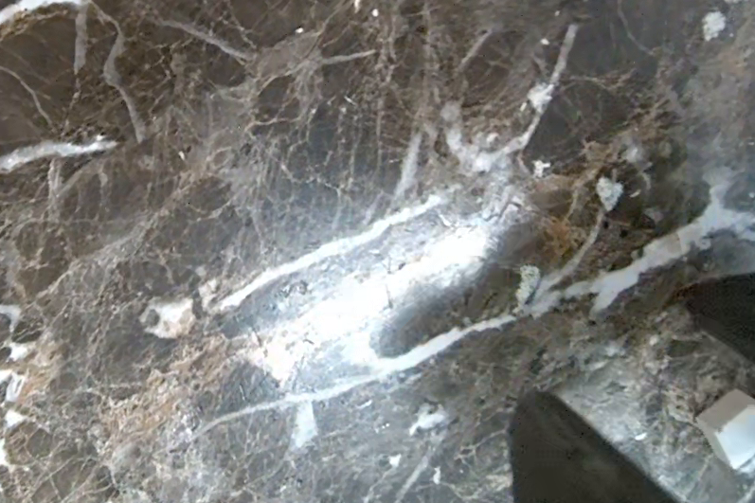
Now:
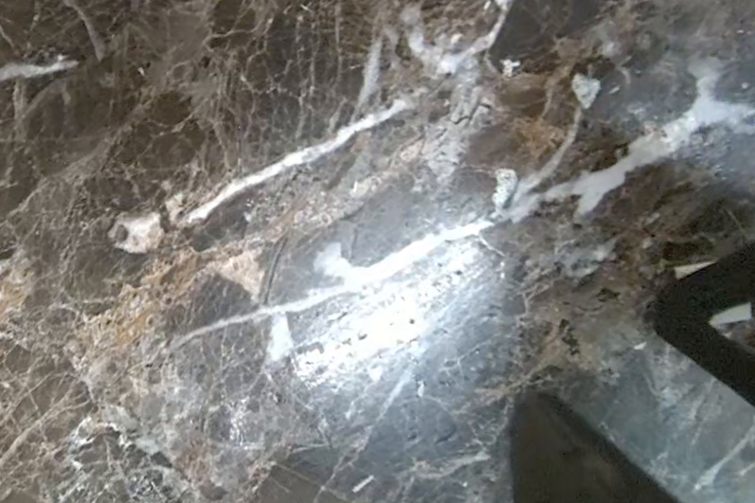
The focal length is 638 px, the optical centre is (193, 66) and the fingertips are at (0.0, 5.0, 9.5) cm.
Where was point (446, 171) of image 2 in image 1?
[474, 267]
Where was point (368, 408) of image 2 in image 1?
[386, 494]
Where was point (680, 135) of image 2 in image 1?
[691, 239]
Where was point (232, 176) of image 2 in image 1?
[267, 264]
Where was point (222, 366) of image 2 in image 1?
[246, 452]
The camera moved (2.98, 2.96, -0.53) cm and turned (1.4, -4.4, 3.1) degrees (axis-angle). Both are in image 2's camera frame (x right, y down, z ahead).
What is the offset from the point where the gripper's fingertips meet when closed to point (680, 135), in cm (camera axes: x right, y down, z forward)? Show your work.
Match in image 1: (691, 239)
Lens distortion: small
Without the rotation = (691, 239) rotated by (-1.4, 4.4, -3.1) degrees = (789, 238)
Shift in x = 789 - 680 = 109 px
Pixels from centre = 789 - 193 = 596 px
Depth = (focal length × move right - pixels from centre × move ahead) / shift = (638 × 2.98 - 596 × (-0.53)) / 109 = (1901.24 - (-315.88)) / 109 = 2217.12 / 109 = 20.3 cm
Right of the camera ≈ 15.5 cm
Down from the camera ≈ 2.0 cm
Offset = (right, down, depth) - fingertips = (15.5, 2.0, 20.3) - (0.0, 5.0, 9.5) = (15.5, -3.0, 10.8) cm
Is that point where the fingertips would close? no
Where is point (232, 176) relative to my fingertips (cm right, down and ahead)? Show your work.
Match in image 1: (267, 264)
Lens distortion: small
Without the rotation = (267, 264) rotated by (-1.4, 4.4, -3.1) degrees = (329, 278)
Shift in y = 278 - 176 = 102 px
Pixels from centre = 278 - 66 = 212 px
Depth = (focal length × move down - pixels from centre × move ahead) / shift = (638 × 2.96 - 212 × (-0.53)) / 102 = (1888.48 - (-112.36)) / 102 = 2000.84 / 102 = 19.6 cm
Right of the camera ≈ 1.2 cm
Down from the camera ≈ 3.2 cm
Offset = (right, down, depth) - fingertips = (1.2, 3.2, 19.6) - (0.0, 5.0, 9.5) = (1.2, -1.8, 10.1) cm
Is that point where the fingertips would close? no
